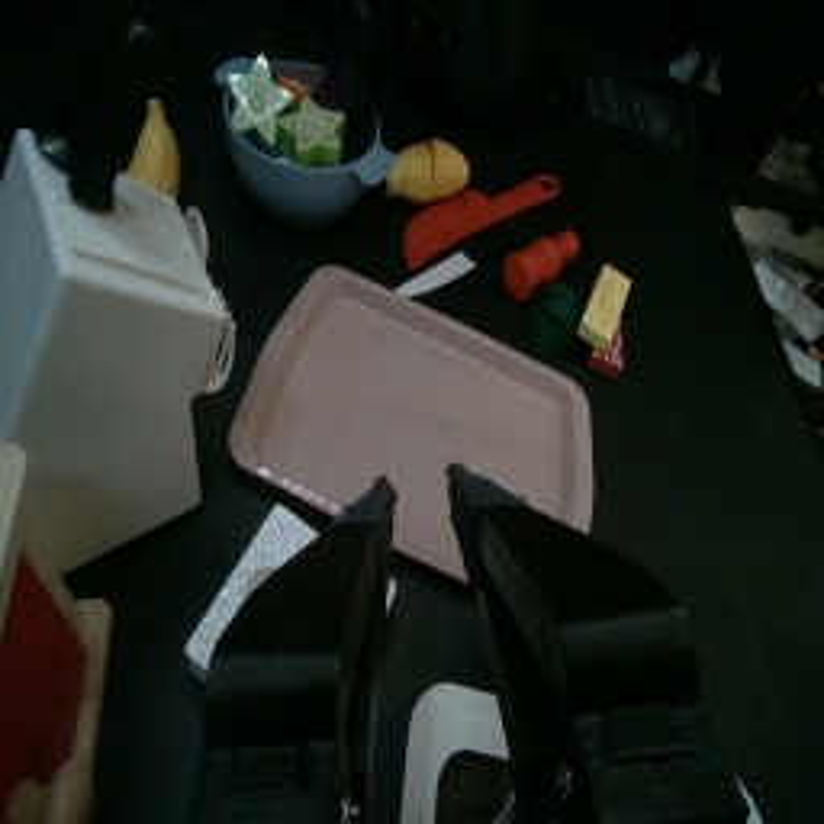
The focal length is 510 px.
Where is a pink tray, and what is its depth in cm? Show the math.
Position in the image: (358, 381)
Opposite edges: (262, 353), (590, 517)
Apparent size = √((590 - 262)² + (517 - 353)²) = 367 px
Actual size ≈ 23.1 cm
Distance from the camera = focal length · actual size / apparent size = 510 · 23.1 / 367 = 32.1 cm
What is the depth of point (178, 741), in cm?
23.0
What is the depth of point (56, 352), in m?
0.18
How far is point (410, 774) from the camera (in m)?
0.23
